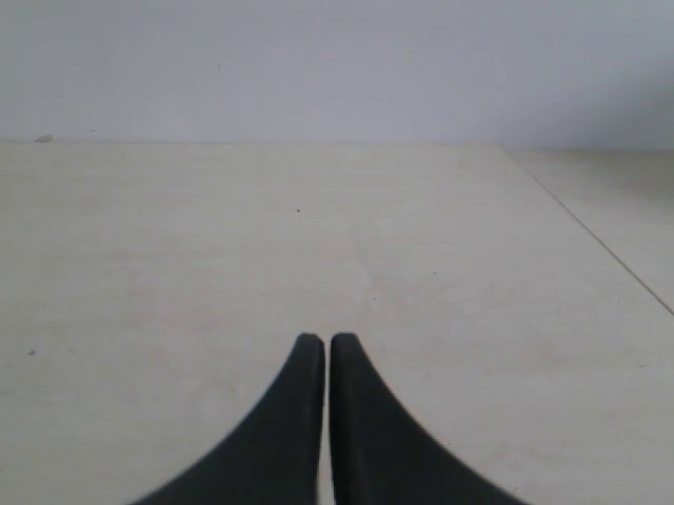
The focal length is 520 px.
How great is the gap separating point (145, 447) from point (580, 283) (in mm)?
326

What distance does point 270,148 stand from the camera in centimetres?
60.9

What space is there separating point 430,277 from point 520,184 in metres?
0.209

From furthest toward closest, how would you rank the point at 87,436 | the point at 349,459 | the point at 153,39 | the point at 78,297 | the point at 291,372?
the point at 153,39
the point at 78,297
the point at 87,436
the point at 291,372
the point at 349,459

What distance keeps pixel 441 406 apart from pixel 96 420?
0.191 m

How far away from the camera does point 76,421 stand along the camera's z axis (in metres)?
0.281

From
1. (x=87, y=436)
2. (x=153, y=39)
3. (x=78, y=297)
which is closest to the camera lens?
(x=87, y=436)

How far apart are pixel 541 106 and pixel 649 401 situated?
0.406 meters

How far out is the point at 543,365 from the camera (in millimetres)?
329

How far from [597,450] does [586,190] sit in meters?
0.334

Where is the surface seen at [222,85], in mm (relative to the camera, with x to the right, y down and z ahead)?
(-124, -159, 571)

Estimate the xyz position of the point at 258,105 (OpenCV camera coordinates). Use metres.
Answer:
(-0.087, -0.142, 0.590)

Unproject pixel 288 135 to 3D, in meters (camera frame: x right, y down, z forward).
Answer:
(-0.056, -0.113, 0.615)

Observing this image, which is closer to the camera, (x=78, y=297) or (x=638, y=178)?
(x=78, y=297)

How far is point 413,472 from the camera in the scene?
0.215ft

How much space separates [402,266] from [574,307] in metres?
0.128

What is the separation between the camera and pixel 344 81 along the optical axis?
584 millimetres

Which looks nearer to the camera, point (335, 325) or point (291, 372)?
point (291, 372)

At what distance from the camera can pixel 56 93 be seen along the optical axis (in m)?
0.558

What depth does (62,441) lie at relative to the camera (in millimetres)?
271

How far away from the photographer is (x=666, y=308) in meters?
0.384

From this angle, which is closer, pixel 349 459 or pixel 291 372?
pixel 349 459

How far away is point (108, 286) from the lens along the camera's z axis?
0.379m
